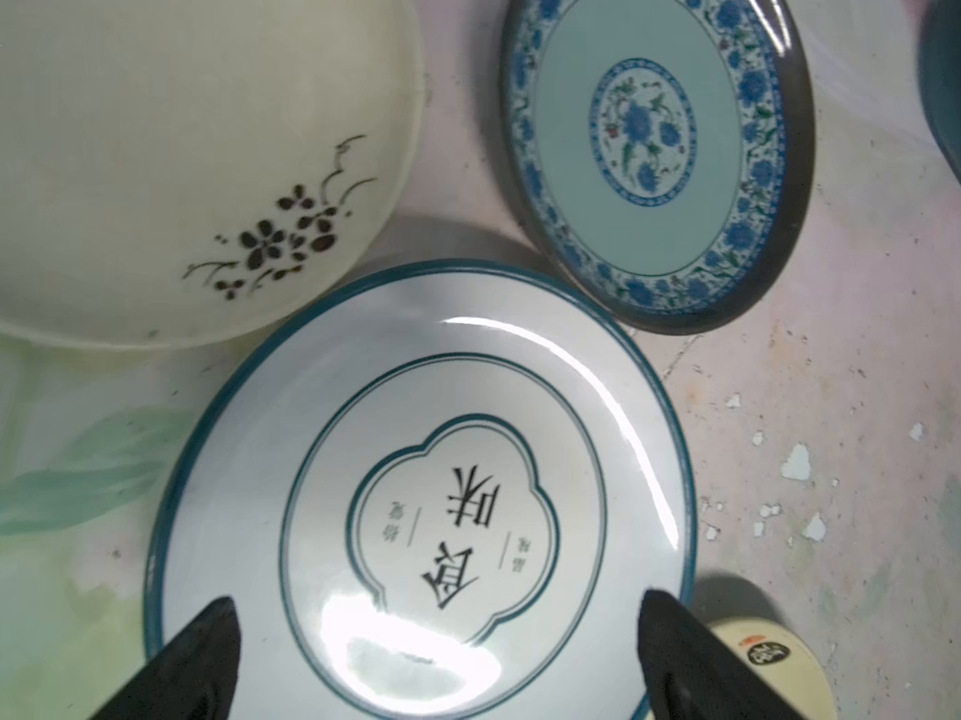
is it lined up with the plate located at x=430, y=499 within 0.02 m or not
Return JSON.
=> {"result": false}
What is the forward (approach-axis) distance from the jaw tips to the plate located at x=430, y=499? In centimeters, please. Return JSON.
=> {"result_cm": 5.7}
